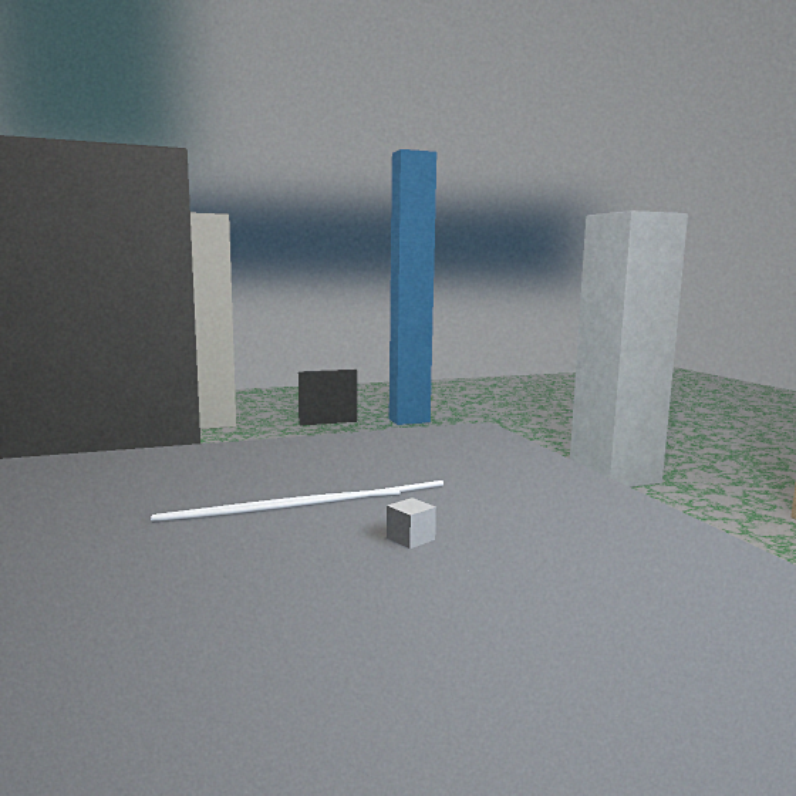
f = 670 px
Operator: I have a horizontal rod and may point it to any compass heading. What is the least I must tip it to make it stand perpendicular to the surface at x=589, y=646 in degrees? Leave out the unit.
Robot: 90
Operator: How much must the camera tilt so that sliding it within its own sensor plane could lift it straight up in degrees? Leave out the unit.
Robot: 11
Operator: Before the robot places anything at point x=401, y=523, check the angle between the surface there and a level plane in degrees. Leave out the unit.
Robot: 90
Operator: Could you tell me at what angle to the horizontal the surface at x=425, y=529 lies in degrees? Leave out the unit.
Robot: 90
